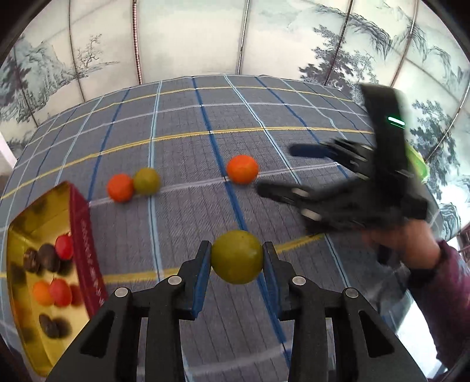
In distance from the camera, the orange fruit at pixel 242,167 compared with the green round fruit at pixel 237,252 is farther.
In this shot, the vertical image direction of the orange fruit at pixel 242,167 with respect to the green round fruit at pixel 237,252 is up.
